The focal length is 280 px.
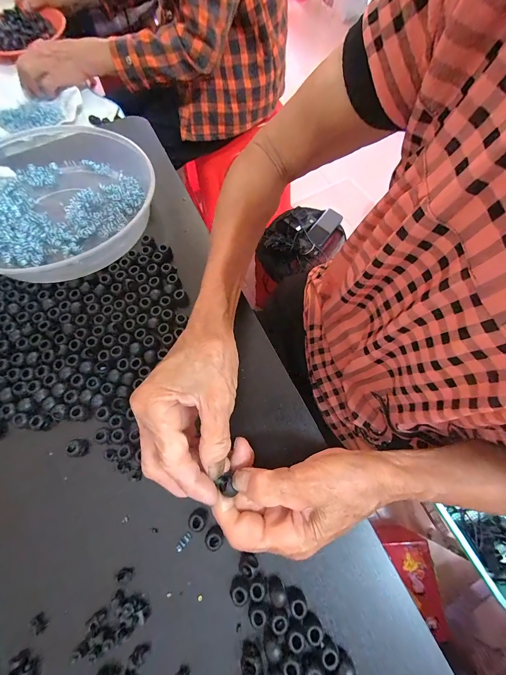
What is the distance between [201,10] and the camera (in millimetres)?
513

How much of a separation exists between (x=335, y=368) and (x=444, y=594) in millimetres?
943

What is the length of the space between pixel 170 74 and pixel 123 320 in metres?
0.60

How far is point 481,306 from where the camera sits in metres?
0.18

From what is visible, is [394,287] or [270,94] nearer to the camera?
[394,287]

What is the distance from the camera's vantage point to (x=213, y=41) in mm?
551

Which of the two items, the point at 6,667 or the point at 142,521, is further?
the point at 142,521

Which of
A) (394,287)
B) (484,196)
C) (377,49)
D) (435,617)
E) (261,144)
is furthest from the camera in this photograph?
(435,617)

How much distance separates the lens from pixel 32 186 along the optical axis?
1.198 feet

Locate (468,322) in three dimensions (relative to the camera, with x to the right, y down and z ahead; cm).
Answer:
(14.5, -1.0, 19.0)

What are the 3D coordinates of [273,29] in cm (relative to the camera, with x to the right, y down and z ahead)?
(4.7, -71.0, 65.0)

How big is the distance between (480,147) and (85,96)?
0.76 meters

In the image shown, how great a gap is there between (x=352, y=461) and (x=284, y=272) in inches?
25.71

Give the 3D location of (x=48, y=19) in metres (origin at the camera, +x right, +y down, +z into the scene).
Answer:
(-0.494, -0.768, 0.680)

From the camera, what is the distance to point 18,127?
56.0cm

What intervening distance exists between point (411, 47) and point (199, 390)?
0.26 metres

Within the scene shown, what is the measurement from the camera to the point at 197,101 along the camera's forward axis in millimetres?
697

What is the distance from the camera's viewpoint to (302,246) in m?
0.75

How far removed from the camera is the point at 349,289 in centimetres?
28.3

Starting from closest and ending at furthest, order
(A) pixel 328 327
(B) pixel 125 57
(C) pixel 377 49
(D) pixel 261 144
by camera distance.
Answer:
(C) pixel 377 49 < (D) pixel 261 144 < (A) pixel 328 327 < (B) pixel 125 57

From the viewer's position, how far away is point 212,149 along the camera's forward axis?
0.79 m

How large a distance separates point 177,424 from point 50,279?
0.769 feet

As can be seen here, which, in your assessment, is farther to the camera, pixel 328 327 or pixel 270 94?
pixel 270 94
